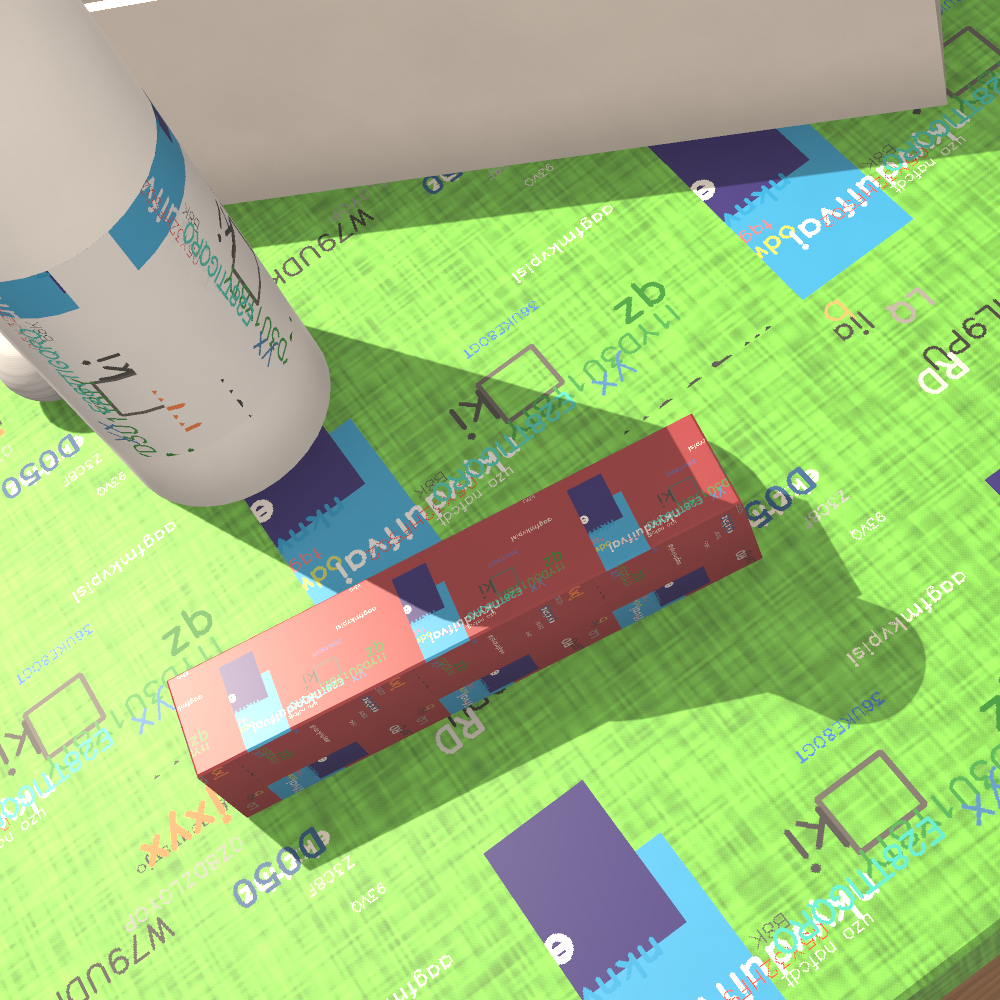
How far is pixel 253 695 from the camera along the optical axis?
0.617 m

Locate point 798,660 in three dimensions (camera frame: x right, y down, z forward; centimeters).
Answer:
(9.9, 5.3, 61.4)

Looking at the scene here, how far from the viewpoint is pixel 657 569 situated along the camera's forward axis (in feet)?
2.011

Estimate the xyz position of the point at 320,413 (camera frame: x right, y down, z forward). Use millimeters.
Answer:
(-69, -33, 712)

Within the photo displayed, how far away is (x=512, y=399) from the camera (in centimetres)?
69.5

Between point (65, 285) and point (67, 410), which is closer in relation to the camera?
point (65, 285)

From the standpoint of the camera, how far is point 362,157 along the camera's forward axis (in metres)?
0.749

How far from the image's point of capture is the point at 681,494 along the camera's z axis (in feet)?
1.988

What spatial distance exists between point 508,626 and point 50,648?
199 millimetres

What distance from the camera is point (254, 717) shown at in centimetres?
61.3

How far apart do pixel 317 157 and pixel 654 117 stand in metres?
0.139

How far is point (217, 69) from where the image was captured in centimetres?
70.7

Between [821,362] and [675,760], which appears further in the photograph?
[821,362]

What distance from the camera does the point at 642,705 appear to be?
24.49 inches

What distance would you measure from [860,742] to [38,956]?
29.2cm

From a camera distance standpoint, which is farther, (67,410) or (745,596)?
(67,410)

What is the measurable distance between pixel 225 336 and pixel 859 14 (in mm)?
253
